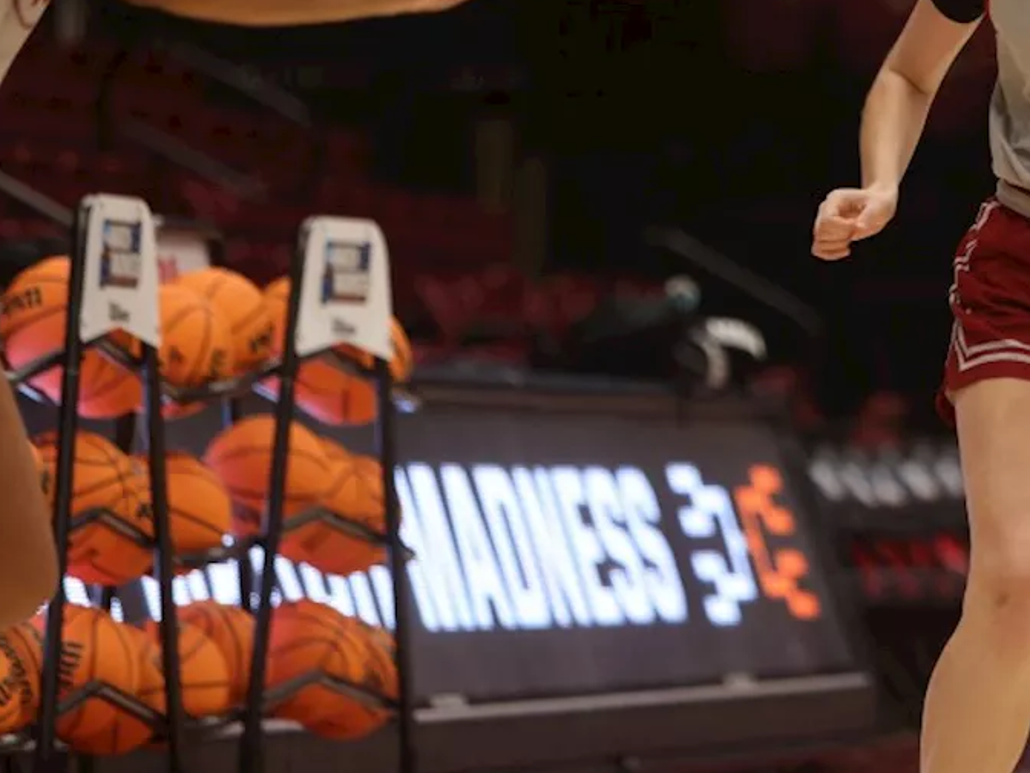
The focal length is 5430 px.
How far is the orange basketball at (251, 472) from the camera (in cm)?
1328.0
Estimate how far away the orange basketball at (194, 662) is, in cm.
1257.9
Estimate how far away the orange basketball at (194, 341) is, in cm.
1291.9
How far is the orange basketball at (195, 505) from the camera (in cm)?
1268.8
